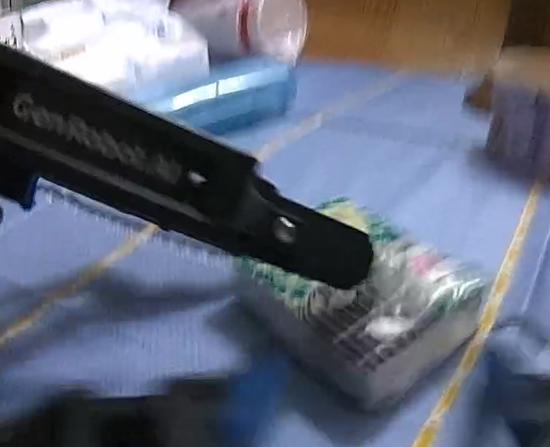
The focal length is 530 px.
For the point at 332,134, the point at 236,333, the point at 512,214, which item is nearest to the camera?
the point at 236,333

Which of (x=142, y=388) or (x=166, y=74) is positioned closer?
(x=142, y=388)

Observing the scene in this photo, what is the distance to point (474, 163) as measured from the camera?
0.28m

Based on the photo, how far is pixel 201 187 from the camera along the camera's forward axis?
0.11 m

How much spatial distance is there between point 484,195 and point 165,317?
15.7cm

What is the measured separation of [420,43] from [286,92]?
220 millimetres

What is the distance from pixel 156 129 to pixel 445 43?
0.48 m

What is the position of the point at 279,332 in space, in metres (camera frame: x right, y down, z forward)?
(0.001, 0.034, 0.167)

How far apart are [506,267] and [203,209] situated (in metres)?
0.13

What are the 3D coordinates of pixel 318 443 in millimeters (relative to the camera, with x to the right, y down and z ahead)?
(10, 59, 136)

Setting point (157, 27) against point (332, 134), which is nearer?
point (332, 134)

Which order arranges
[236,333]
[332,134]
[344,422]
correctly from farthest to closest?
1. [332,134]
2. [236,333]
3. [344,422]

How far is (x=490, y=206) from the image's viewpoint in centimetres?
23.4

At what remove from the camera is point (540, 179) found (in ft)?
0.83

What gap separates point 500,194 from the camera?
242 mm

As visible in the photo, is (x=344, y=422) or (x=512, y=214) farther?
(x=512, y=214)

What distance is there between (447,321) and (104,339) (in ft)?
0.38

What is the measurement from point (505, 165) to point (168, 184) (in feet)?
0.72

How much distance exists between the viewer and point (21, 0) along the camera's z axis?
791 millimetres

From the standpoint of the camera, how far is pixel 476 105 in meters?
0.37

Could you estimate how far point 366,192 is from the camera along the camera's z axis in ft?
0.84

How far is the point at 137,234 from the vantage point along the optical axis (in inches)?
9.34

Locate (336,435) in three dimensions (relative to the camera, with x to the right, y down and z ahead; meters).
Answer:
(0.015, 0.057, 0.138)
